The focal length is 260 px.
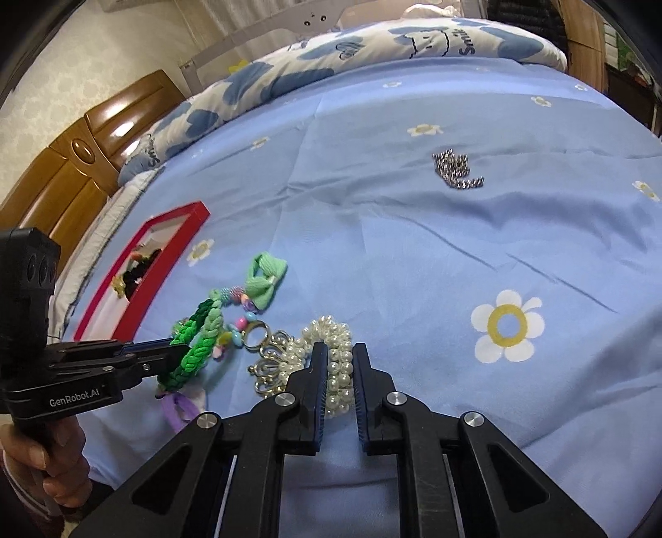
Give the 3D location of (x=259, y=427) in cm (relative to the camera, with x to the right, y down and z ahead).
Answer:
(-2.1, 4.5, 6.1)

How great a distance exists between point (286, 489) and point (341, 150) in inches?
14.30

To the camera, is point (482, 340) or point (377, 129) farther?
point (377, 129)

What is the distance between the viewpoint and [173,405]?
13.9 centimetres

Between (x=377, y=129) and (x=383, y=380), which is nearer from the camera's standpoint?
(x=383, y=380)

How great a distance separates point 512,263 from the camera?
5.54 inches

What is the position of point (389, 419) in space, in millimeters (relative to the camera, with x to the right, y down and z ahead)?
(18, 47, 69)

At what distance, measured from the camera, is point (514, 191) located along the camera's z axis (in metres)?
0.166

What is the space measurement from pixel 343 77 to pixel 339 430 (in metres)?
0.865

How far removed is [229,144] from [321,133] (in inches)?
12.60

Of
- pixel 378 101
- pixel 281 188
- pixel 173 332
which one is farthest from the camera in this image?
pixel 378 101

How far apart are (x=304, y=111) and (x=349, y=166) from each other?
0.349 metres

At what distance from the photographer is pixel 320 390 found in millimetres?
81

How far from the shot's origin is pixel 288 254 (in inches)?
8.90

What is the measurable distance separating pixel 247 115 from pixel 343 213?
788mm

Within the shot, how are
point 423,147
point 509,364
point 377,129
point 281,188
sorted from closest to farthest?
point 509,364
point 423,147
point 281,188
point 377,129

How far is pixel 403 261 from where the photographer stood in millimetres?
177

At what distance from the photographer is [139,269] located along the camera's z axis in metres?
0.303

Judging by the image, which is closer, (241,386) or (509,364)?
(509,364)

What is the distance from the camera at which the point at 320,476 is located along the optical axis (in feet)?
0.320

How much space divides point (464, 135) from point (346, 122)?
0.205m

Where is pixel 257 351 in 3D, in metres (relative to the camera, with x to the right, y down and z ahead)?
(-0.052, 0.058, 0.169)

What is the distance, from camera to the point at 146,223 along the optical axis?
0.427 metres
